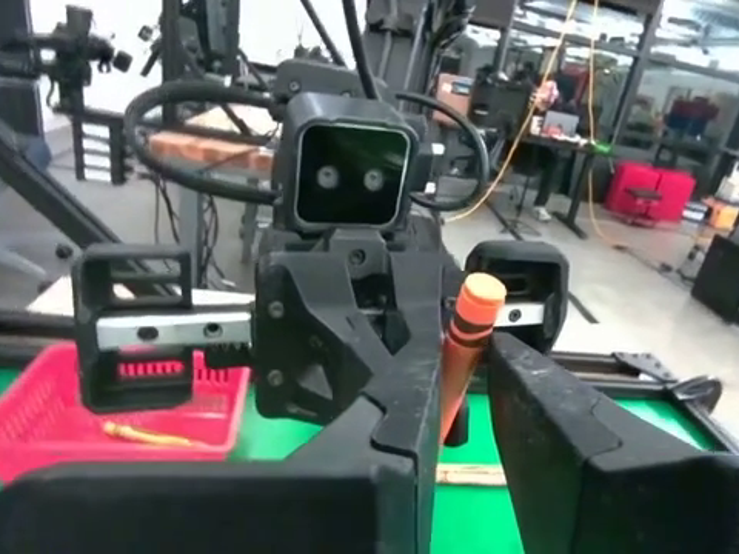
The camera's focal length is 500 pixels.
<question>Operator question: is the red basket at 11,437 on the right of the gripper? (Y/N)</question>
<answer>N</answer>
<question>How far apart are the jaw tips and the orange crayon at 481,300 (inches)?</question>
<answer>about 0.7 in</answer>
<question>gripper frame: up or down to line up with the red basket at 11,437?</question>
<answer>down</answer>
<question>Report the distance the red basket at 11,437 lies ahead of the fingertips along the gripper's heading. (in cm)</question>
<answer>about 17.5 cm</answer>
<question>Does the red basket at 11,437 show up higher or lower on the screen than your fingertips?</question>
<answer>lower</answer>
